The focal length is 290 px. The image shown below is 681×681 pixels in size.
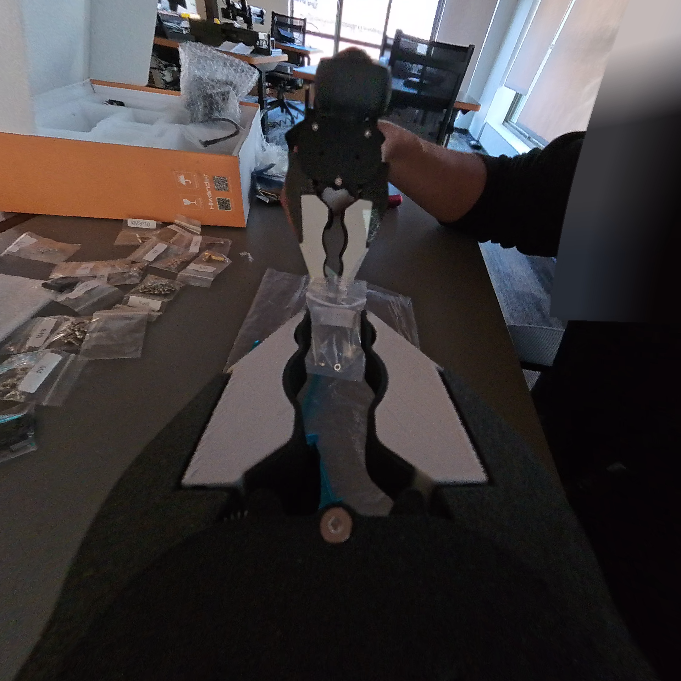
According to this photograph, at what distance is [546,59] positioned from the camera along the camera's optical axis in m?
3.007

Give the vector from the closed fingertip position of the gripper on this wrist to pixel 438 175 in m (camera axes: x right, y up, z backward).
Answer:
(0.129, 0.203, -0.224)

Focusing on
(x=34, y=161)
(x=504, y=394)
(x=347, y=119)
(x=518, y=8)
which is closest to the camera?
(x=347, y=119)

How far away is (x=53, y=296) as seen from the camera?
257mm

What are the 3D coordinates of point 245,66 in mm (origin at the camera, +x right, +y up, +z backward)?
(-160, 464, -483)

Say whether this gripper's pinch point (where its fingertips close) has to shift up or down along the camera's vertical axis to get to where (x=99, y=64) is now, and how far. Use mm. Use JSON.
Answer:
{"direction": "up", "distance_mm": 449}

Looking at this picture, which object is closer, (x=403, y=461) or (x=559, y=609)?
(x=559, y=609)

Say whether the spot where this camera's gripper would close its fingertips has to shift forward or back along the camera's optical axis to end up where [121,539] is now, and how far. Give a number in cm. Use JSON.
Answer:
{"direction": "back", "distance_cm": 10.0}

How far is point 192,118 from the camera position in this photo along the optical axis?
484mm

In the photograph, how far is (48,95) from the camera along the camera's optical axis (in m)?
0.408

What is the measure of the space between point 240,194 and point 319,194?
15.6 cm

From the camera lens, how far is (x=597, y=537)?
233mm

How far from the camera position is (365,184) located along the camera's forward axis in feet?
0.833

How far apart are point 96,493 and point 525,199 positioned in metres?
0.518

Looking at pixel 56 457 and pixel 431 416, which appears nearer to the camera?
pixel 431 416

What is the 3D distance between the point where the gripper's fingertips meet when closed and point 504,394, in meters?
0.198

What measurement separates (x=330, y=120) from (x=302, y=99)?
5055 millimetres

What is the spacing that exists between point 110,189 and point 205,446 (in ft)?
1.355

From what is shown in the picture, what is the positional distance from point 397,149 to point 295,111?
15.084 feet

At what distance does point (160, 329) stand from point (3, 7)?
0.922ft

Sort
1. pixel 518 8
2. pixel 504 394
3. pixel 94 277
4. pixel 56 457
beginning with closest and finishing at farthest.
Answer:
pixel 56 457
pixel 504 394
pixel 94 277
pixel 518 8

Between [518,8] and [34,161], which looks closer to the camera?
[34,161]

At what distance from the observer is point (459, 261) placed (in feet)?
1.357

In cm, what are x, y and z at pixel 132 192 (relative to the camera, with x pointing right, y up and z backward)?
(-24.9, 17.7, -34.1)

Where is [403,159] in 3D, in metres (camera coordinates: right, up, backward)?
(0.077, 0.223, -0.351)

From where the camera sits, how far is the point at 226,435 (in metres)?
0.073

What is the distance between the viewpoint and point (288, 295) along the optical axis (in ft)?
1.000
